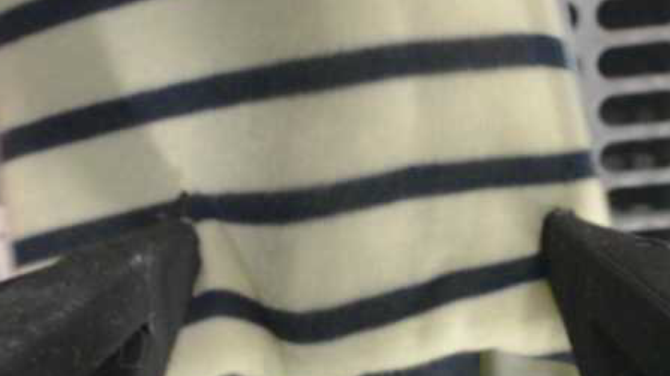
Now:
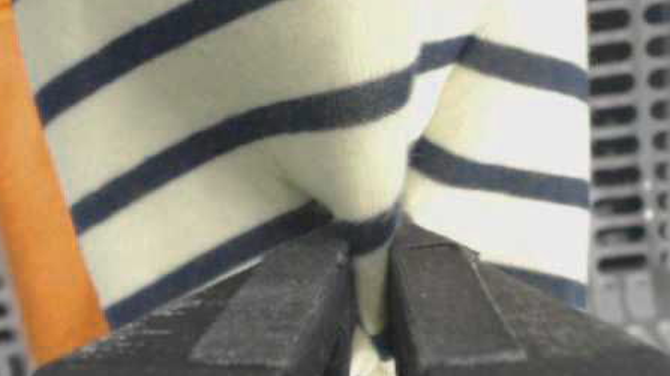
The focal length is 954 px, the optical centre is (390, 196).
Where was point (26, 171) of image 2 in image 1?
out of view
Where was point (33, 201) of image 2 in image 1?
out of view
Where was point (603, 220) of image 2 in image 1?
hidden
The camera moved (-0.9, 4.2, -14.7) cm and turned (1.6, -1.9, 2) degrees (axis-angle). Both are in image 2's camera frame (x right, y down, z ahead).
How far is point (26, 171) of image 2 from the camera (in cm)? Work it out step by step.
Same point in image 1: out of view, so can't triangulate
Estimated depth ≈ 33.2 cm
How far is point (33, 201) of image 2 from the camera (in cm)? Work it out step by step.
Same point in image 1: out of view, so can't triangulate
Estimated depth ≈ 33.6 cm
